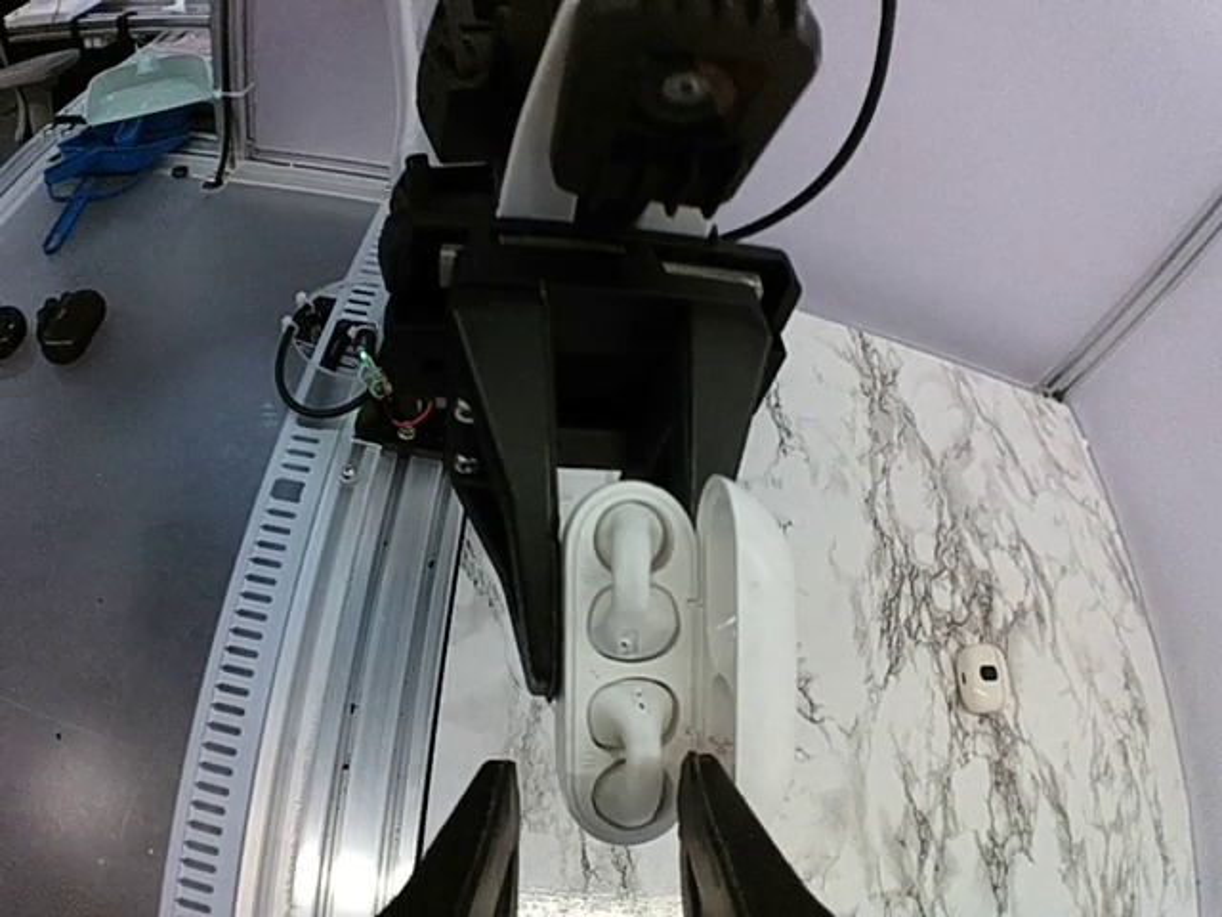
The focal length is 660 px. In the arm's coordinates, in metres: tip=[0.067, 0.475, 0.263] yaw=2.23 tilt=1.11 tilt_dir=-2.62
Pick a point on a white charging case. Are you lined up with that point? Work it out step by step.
White charging case: pixel (728, 669)
Spot straight below the gripper: (584, 795)
Gap right in the image ≈ 0.016 m
Gap up in the image ≈ 0.016 m
Image right, in the arm's axes = (cos(yaw), sin(yaw)) = (cos(2.23), sin(2.23)) = (-0.612, 0.790)
Image up, in the arm's axes = (-sin(yaw), cos(yaw)) = (-0.790, -0.612)
Move = gap right · image right + gap up · image up = 0.016 · (-0.612, 0.790) + 0.016 · (-0.790, -0.612) = (-0.022, 0.003) m
Goal = tip + move = (0.067, 0.475) + (-0.022, 0.003) = (0.045, 0.478) m
Length of the move = √((-0.022)² + 0.003²) = 0.022 m
Lined up (within 0.02 m)? 0.022 ≥ 0.02, so no
